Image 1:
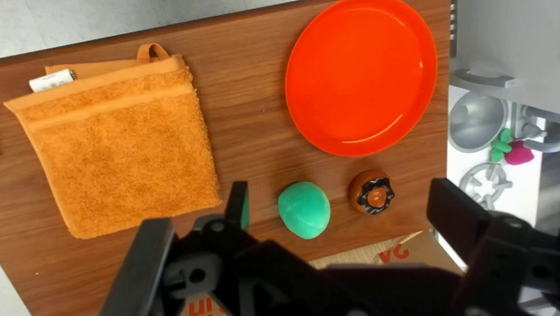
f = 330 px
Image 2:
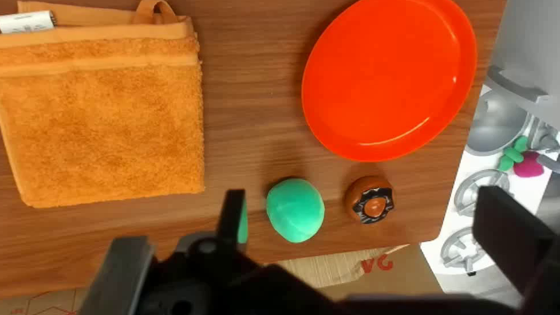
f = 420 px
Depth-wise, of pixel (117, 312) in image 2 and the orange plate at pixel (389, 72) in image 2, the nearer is pixel (117, 312) in image 2.
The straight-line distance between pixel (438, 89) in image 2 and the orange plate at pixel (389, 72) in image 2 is 0.066 metres.
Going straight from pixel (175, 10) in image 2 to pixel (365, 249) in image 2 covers 0.402 metres.
